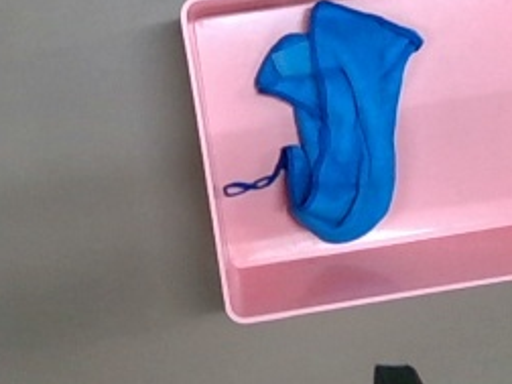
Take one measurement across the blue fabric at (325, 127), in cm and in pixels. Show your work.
Physical span: about 17.8 cm
Edges: (307, 227), (348, 9)
Span in pixels = sqrt((348 - 307)^2 + (227 - 9)^2) = 222 px
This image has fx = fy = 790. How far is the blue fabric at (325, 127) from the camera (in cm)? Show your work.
Depth = focal length * physical span / span in pixels = 790 * 17.8 / 222 = 63.3 cm
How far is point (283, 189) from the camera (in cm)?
66.5
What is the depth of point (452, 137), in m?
0.665
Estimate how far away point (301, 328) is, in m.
0.677
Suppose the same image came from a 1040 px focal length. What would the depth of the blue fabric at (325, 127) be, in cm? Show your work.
Depth = focal length * physical span / span in pixels = 1040 * 17.8 / 222 = 83.4 cm
